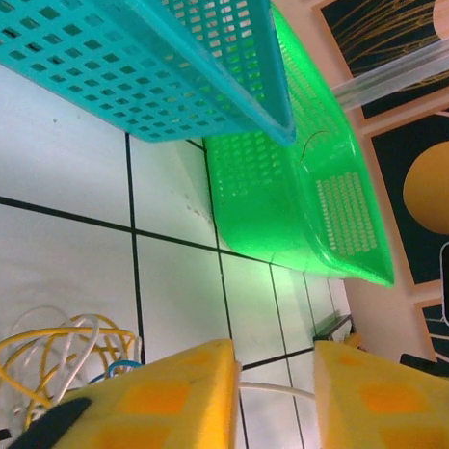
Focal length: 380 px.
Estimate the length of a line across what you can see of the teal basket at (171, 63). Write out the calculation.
True span ≈ 17.8 cm
Opposite edges: (6, 66), (282, 66)
Span in pixels = 282 − 6 = 276 px
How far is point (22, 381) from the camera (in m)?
0.162
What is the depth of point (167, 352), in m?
0.244
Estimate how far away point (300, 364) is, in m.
0.416
